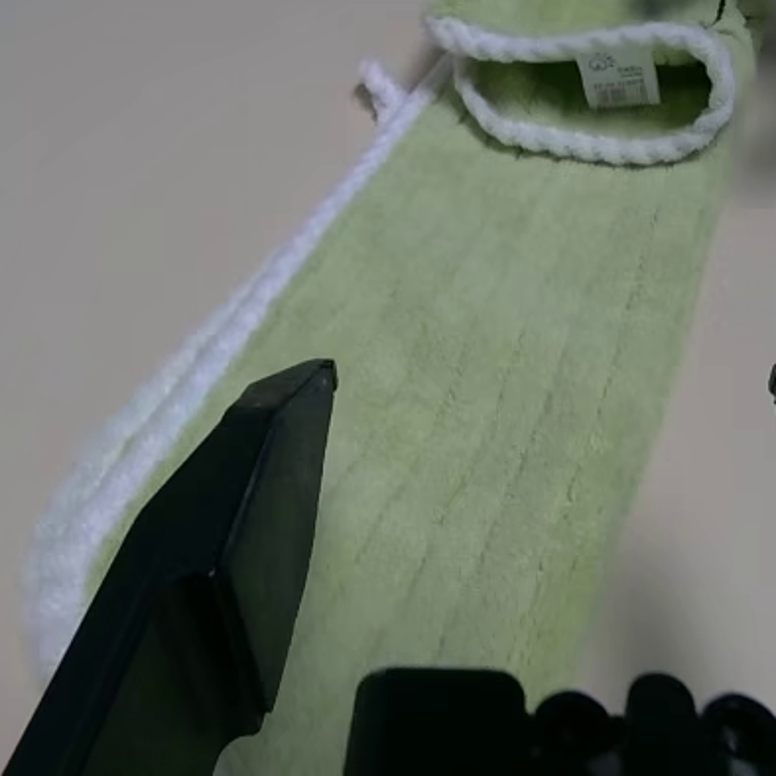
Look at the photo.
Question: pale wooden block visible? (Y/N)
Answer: N

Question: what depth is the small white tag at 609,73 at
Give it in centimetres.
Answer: 27.9 cm

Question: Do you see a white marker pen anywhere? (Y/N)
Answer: N

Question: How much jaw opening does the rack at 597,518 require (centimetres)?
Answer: not in the image

